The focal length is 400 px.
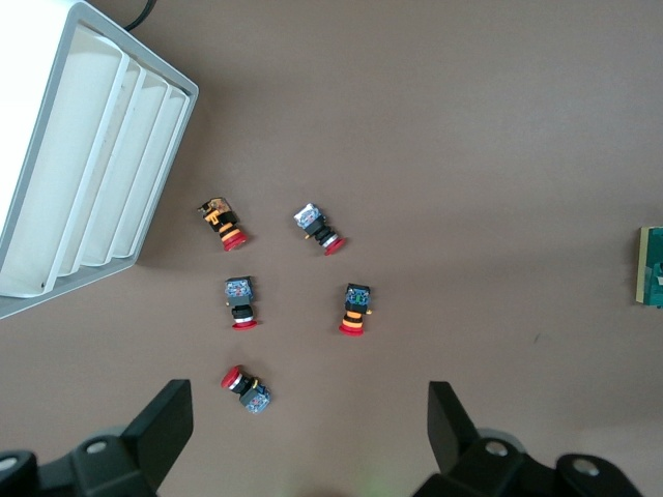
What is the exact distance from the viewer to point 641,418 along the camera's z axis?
26.79 inches

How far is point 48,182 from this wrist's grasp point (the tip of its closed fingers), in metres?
0.34

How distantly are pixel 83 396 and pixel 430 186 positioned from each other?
0.66m

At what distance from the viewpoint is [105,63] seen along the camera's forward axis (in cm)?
36.6

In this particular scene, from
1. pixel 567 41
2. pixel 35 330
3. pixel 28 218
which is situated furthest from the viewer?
pixel 35 330

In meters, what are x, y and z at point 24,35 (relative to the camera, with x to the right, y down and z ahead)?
(-0.237, -0.166, 0.306)

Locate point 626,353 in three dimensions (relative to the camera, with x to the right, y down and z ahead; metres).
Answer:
(0.484, 0.167, 0.661)

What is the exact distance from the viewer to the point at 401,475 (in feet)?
2.27

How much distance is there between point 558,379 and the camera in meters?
0.67

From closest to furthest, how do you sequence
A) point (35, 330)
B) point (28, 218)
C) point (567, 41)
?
point (28, 218), point (567, 41), point (35, 330)

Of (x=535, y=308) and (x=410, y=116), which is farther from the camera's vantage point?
(x=535, y=308)

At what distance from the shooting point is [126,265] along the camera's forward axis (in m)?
0.59

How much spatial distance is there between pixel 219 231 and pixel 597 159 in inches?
22.99

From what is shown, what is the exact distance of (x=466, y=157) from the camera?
604 millimetres

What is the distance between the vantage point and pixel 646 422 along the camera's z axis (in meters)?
0.68

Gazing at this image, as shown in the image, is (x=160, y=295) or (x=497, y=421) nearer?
(x=160, y=295)

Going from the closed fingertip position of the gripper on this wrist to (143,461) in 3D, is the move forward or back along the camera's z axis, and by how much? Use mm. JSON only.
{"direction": "back", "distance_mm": 48}

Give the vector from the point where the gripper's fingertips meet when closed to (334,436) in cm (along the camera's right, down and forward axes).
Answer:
(0.9, 24.8, 51.2)

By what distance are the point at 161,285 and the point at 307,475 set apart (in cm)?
40.7

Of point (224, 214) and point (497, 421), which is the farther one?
point (497, 421)

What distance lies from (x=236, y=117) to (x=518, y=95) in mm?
418

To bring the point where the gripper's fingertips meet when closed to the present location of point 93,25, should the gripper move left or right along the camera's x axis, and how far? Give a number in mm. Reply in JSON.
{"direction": "left", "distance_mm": 190}

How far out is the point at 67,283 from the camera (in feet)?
1.48

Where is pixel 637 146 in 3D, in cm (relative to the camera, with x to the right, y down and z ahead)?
(46.1, -16.2, 60.6)

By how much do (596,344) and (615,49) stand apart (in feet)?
1.50

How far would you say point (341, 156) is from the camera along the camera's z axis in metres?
0.60

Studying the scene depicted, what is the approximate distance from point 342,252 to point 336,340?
14.4 cm
